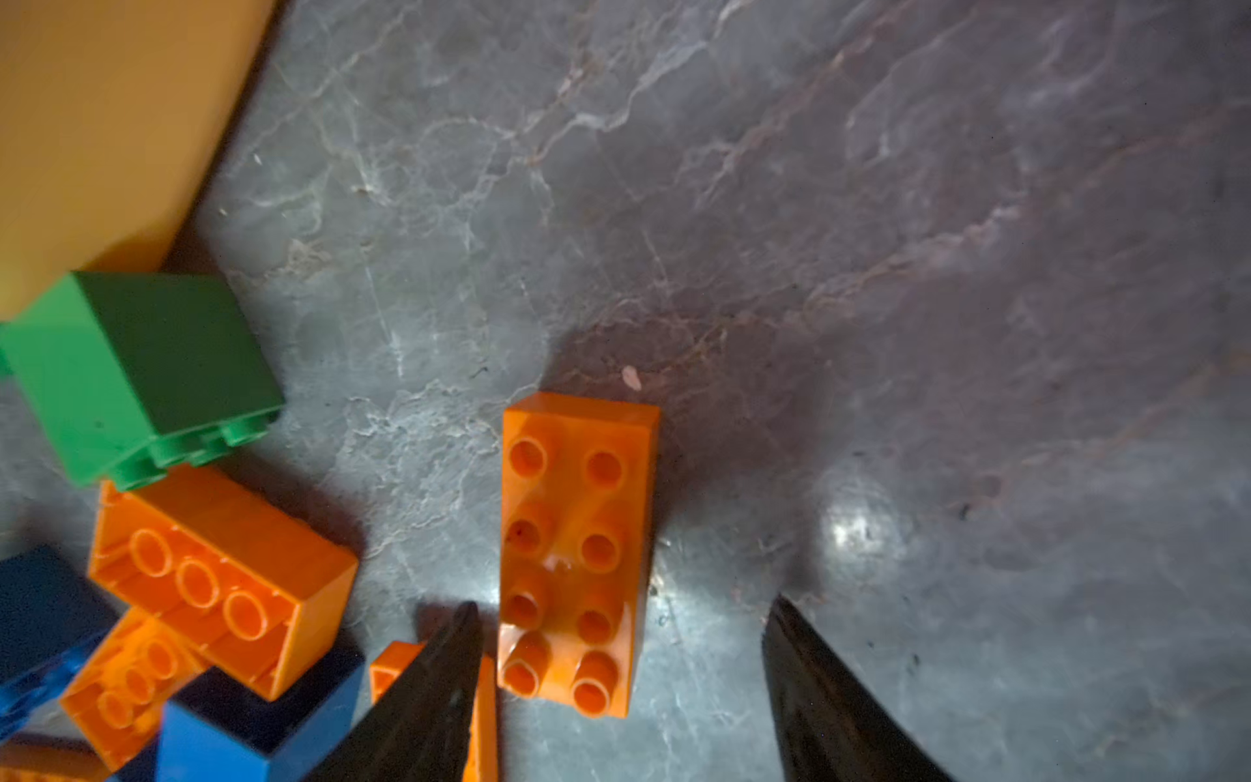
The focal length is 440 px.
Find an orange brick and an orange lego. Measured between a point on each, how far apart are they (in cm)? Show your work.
Orange brick: pixel (141, 663), depth ≈ 14.3 cm
Orange lego: pixel (580, 446), depth ≈ 8.7 cm
Gap in the image plane ≈ 16.5 cm
Depth gap = 14.3 − 8.7 = 5.6 cm
Distance = √(gap in the image plane² + depth gap²) = √(16.5² + 5.6²) = 17.4 cm
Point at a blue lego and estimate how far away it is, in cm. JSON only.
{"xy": [236, 737], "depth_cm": 11.0}
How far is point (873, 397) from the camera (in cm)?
9.5
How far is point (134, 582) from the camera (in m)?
0.122
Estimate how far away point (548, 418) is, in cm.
8.8
